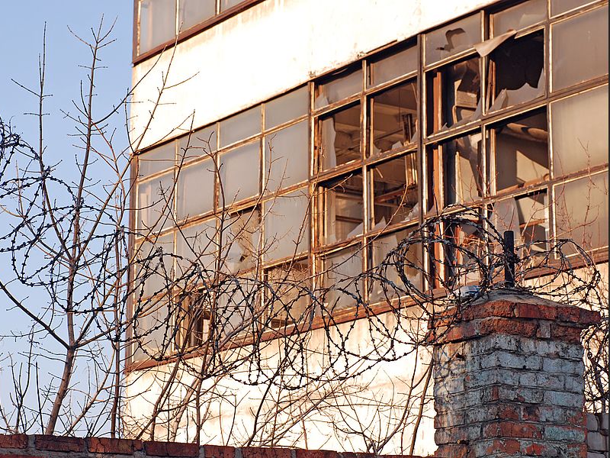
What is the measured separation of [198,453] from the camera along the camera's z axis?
5.31 meters

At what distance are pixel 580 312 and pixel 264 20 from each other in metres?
8.75

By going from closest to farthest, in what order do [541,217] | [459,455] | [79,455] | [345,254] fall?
1. [79,455]
2. [459,455]
3. [541,217]
4. [345,254]

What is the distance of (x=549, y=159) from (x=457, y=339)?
4.76 meters

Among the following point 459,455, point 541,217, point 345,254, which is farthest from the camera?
point 345,254

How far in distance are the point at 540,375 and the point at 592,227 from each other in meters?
4.19

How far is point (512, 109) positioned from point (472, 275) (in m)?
1.79

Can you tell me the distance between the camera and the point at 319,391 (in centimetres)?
1129

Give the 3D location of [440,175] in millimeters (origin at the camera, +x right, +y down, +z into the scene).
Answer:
(1500, -587, 11604)

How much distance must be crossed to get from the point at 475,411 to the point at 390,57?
7.07 metres

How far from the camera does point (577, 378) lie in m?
6.21

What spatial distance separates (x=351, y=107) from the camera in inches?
501

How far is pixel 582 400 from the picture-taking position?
6.19 m

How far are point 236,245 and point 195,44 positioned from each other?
3160 mm

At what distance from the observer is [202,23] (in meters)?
14.9

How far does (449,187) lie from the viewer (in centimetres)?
1159

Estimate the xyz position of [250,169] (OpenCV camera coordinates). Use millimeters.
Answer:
(-711, -780, 13647)

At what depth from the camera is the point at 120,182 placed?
23.5 feet

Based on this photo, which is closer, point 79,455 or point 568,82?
point 79,455

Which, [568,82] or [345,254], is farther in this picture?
[345,254]

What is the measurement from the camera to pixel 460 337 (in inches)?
245

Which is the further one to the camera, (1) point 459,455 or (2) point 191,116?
(2) point 191,116

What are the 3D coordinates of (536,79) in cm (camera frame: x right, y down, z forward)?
(241, -155, 1089)
